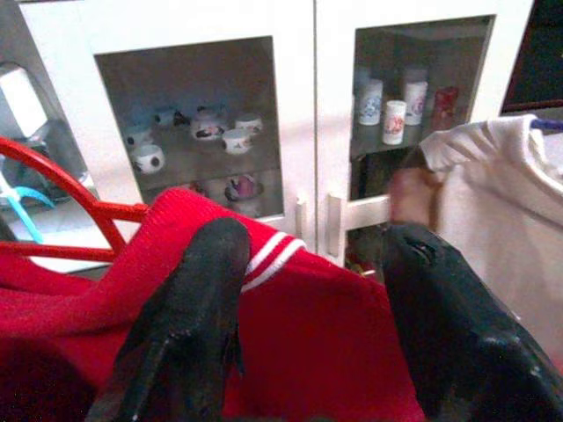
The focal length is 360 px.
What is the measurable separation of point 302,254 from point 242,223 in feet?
0.068

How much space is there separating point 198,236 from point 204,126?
66.6 cm

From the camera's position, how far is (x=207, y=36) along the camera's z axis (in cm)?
49.0

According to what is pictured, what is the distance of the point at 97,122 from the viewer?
0.510 metres

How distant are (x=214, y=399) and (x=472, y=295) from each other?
53 mm

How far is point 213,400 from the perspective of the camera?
0.068 m

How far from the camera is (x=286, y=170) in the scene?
66.7 cm

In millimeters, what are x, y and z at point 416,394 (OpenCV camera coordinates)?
(28, 38, 75)

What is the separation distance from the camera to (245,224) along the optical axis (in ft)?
0.341

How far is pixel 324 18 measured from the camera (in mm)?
527

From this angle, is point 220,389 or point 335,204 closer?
point 220,389

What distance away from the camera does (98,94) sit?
0.490 m

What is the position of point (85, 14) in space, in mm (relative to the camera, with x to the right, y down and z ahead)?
(-243, -241, 436)

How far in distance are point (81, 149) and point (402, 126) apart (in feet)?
1.994

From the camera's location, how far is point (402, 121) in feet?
2.494

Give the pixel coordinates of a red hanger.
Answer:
[80, 188]

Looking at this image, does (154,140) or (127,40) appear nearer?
(127,40)

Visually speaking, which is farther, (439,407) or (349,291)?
(349,291)
